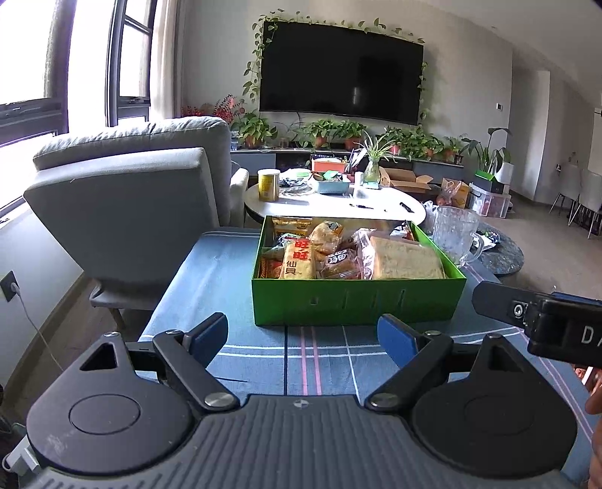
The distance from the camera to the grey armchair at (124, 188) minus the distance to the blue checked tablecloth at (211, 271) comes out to three inches.
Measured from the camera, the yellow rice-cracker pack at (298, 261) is fourteen inches away.
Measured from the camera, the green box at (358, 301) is thirteen inches away.
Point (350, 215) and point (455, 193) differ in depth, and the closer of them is point (350, 215).
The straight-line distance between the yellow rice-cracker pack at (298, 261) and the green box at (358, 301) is three inches.
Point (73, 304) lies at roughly forty inches from the camera.
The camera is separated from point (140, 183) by twenty-one inches.
